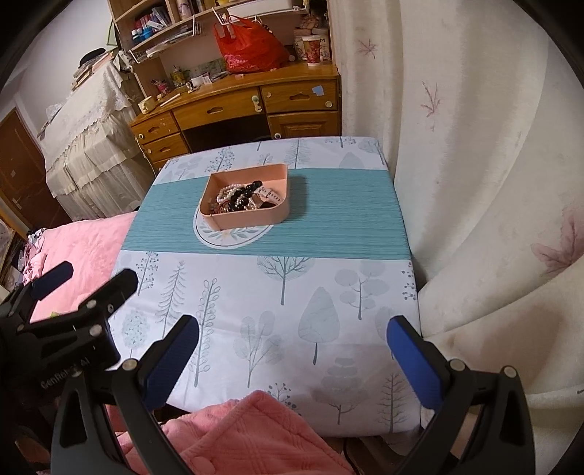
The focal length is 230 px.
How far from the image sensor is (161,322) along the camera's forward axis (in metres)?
0.35

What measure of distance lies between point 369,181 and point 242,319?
37.2 cm

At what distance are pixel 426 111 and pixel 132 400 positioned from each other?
34.6cm

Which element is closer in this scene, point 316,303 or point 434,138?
point 434,138

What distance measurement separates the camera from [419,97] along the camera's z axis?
202 millimetres

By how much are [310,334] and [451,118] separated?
1.080 feet

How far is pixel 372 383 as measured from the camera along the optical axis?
0.852ft

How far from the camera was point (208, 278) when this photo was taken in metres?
0.38

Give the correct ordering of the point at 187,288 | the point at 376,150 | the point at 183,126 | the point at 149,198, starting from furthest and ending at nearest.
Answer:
1. the point at 183,126
2. the point at 149,198
3. the point at 376,150
4. the point at 187,288

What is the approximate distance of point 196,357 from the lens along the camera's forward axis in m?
0.31

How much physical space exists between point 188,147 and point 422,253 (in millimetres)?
1263

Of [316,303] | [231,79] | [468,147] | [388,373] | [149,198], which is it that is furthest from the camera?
[231,79]

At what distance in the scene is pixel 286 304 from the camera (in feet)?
1.11

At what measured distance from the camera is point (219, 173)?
0.46 metres

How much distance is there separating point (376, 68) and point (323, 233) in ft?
1.55

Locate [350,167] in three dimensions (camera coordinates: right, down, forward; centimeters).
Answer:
(13.2, -19.2, 47.4)

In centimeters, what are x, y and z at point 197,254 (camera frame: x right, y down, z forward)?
(-18.8, 0.6, 41.1)

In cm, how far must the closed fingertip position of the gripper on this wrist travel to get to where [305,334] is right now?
20.2

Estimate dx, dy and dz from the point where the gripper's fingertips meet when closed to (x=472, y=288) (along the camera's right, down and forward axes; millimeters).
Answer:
(177, 0, 37)

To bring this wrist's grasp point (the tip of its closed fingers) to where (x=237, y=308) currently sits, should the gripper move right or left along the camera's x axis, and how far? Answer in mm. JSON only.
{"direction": "left", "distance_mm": 90}

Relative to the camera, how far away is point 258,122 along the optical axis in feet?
3.37

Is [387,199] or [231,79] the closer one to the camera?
[387,199]

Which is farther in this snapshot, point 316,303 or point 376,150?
point 376,150

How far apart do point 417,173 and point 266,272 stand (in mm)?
292

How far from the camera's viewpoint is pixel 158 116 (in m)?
0.88

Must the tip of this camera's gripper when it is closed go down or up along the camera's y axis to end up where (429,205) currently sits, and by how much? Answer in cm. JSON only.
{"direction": "up", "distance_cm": 10.1}

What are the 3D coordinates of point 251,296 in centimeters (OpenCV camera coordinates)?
(-6.8, 7.3, 35.3)
